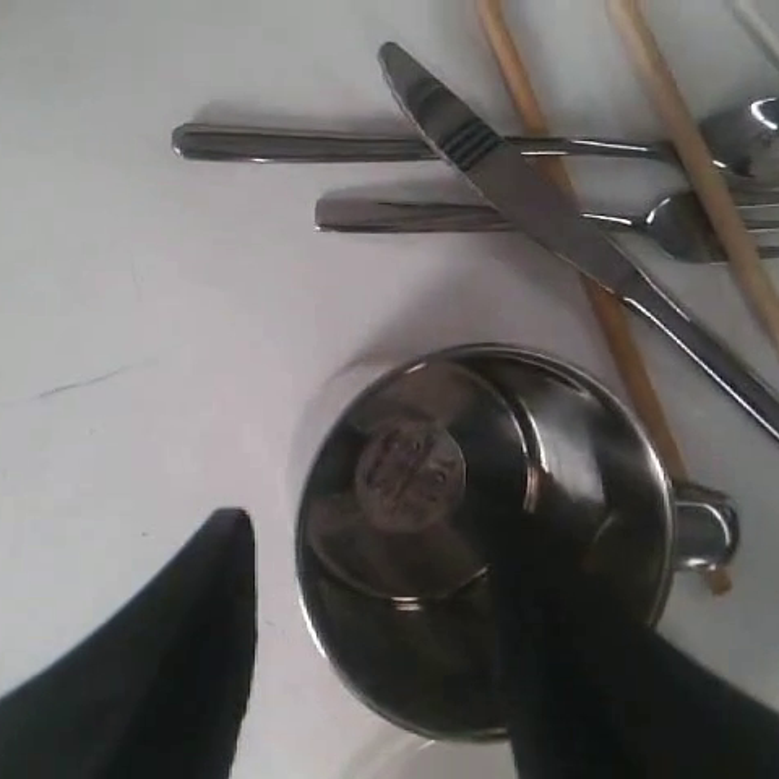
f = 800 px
Query: need to line up on the knife at (560, 210), how much each way
(Unit: centimetres)
Result: 5.9 right and 2.7 up
Query: What's the along-axis gap between the gripper tips and the spoon at (773, 140), in centimetres? Digits only.
Result: 16.4
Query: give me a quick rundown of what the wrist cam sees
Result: There's an open mug between two dark gripper fingers, seen from above. Above and to the right of it, a knife lies across a fork and what looks like a spoon, with a couple of thin wooden sticks mixed in.
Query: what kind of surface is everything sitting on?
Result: It's a plain whitish tabletop with a few faint marks on it.
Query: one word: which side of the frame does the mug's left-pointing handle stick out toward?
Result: Right
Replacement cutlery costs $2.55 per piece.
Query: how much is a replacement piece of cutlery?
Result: A replacement piece costs $2.55.
Query: How far to go forward till I'm level with the knife at (560, 210), in centimetres? Digits only.
Result: 14.6
Query: Does the spoon at (773, 140) appear on the left or right relative to the tool tip?
Result: right
